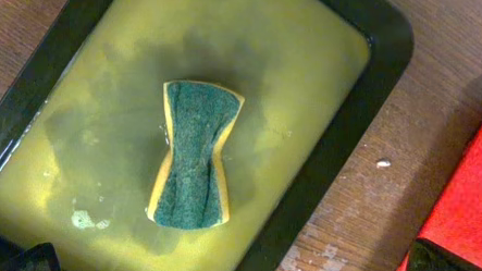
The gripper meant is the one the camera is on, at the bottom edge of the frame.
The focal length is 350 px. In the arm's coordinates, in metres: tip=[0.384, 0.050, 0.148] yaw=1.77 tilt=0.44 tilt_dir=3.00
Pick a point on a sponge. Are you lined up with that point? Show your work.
Sponge: at (187, 206)
Going straight down, the gripper lands at: (202, 180)
Gap right in the image ~ -0.009 m
Gap up in the image ~ -0.015 m
Image right, in the arm's axes = (cos(yaw), sin(yaw)) = (cos(1.77), sin(1.77)) = (-0.198, 0.980)
Image up, in the arm's axes = (-sin(yaw), cos(yaw)) = (-0.980, -0.198)
Move = gap right * image right + gap up * image up = -0.009 * (-0.198, 0.980) + (-0.015) * (-0.980, -0.198) = (0.016, -0.006) m
Target = tip + move = (0.384, 0.050) + (0.016, -0.006) = (0.400, 0.044) m
Distance to move = sqrt(0.016**2 + (-0.006)**2) = 0.017 m
Lined up (within 0.02 m)? 0.017 < 0.02, so yes
